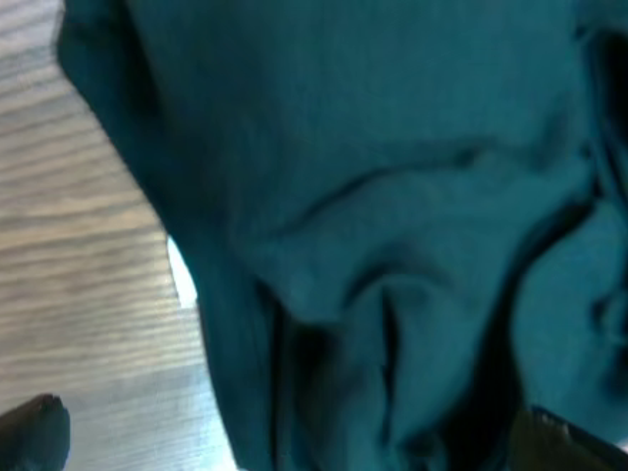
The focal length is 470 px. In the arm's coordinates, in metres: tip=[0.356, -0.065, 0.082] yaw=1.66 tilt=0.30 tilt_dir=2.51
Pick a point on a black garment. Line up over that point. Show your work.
Black garment: at (441, 177)
Spot straight below the gripper: (245, 297)
Error right in the image: about 0.067 m
Error up in the image: about 0.045 m
Image right, in the arm's axes = (cos(yaw), sin(yaw)) = (cos(1.66), sin(1.66)) = (-0.089, 0.996)
Image up, in the arm's axes = (-sin(yaw), cos(yaw)) = (-0.996, -0.089)
Move = error right * image right + error up * image up = 0.067 * (-0.089, 0.996) + 0.045 * (-0.996, -0.089) = (-0.051, 0.063) m
Target = tip + move = (0.356, -0.065) + (-0.051, 0.063) = (0.305, -0.002) m
Length of the move = sqrt((-0.051)^2 + 0.063^2) = 0.081 m
Lined up already (within 0.02 m)? 0.081 >= 0.02, so no
